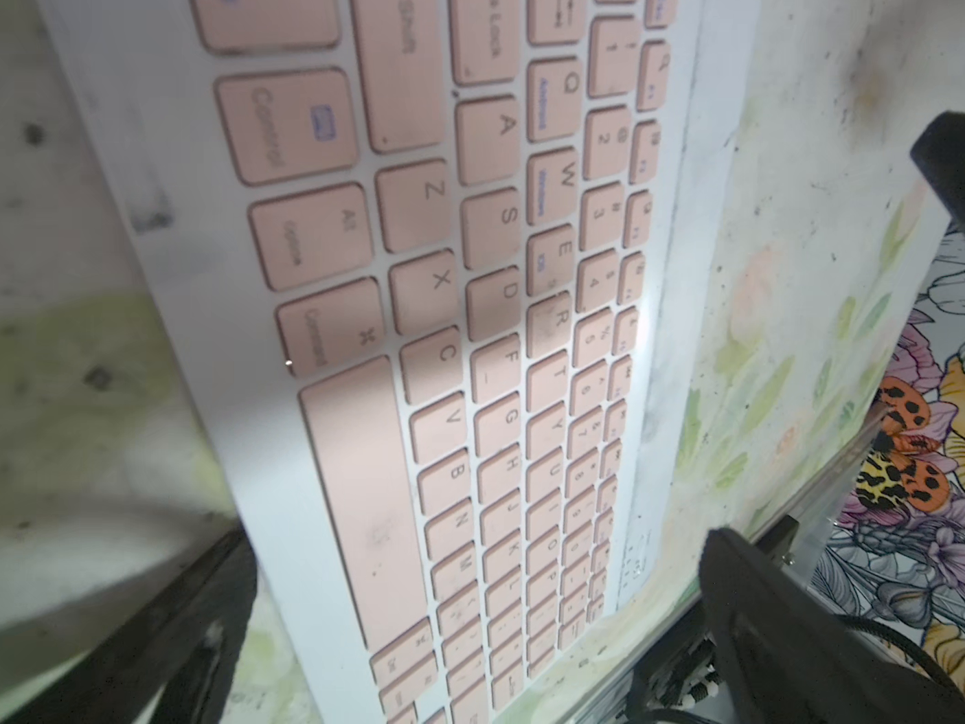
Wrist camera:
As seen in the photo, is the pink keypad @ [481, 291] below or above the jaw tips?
Above.
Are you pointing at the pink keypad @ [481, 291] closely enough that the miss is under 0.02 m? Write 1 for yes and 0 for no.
0
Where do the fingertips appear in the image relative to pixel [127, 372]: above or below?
Below.
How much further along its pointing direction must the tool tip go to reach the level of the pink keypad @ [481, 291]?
35 mm.
